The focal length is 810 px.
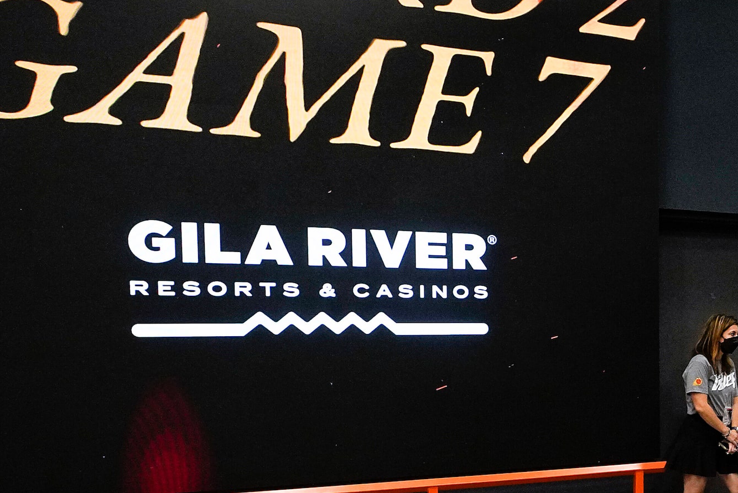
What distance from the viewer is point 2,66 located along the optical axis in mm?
4129

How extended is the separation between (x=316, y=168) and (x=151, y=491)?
1883 millimetres

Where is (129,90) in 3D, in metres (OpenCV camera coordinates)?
(-1.19, -0.79, 4.29)

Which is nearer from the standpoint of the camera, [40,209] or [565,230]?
[40,209]

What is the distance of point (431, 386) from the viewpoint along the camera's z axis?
15.3 ft

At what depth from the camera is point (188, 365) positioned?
4.33 meters

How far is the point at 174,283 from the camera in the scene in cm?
431

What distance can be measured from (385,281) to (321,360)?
0.57 meters

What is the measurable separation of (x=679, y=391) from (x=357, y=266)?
2.59 m

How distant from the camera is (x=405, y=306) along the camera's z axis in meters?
4.63

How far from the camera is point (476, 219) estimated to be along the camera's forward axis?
4.77 metres

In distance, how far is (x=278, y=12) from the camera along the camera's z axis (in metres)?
4.50

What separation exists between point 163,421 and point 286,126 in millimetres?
1674

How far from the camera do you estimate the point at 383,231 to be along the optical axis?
461 cm

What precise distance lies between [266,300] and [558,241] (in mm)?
1797

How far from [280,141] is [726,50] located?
3150mm

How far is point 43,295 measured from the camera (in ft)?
13.6

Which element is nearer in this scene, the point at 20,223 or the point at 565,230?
the point at 20,223

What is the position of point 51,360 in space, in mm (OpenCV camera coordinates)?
(-1540, 565, 4159)

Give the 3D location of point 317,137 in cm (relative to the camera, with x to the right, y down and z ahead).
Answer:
(-27, -59, 453)
